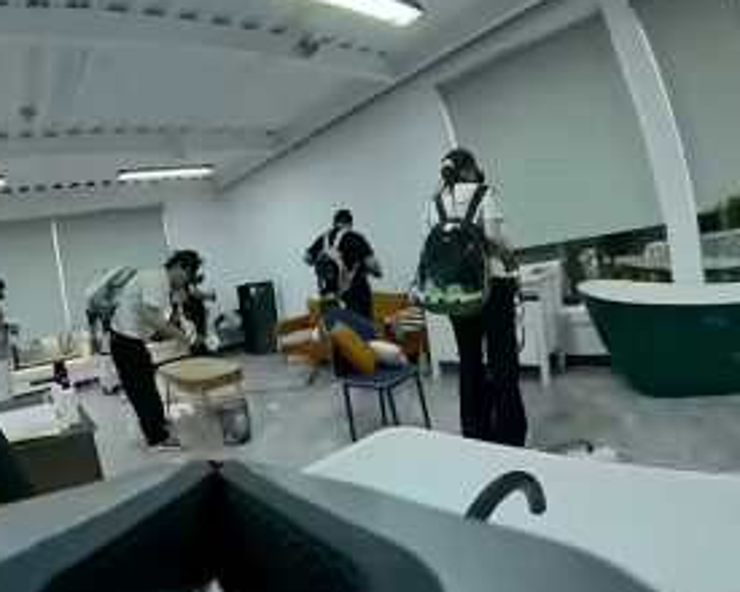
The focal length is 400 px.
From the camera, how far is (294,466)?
2220mm

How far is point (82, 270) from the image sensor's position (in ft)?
12.19

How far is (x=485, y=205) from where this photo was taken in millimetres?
1909

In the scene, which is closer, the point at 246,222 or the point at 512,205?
the point at 512,205

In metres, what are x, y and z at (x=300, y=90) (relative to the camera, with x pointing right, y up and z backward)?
(-0.578, 1.969, -3.624)

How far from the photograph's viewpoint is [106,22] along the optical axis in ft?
5.36

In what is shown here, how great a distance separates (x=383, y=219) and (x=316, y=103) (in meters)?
1.41

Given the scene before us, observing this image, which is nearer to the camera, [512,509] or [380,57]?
[512,509]

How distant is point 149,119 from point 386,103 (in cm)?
230.4

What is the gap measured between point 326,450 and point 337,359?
54.5cm

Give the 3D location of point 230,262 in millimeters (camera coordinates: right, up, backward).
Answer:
(-1945, 464, -5542)

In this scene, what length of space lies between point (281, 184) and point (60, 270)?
2.87 m

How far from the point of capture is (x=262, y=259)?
5.35 metres

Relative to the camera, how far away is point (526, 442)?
7.203ft

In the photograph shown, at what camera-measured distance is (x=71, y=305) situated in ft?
11.89

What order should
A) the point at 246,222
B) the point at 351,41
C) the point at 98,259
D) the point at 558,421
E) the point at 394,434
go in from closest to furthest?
the point at 394,434 → the point at 558,421 → the point at 351,41 → the point at 98,259 → the point at 246,222

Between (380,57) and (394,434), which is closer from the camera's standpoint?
(394,434)

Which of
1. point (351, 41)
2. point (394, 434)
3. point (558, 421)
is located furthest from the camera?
point (351, 41)

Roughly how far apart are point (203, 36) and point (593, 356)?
11.303 ft

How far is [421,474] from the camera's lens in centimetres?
112.5

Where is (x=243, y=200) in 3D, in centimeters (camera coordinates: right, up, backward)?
(-167.4, 130.6, -529.6)

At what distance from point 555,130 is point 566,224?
709mm

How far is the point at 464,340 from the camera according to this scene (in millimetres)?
2063
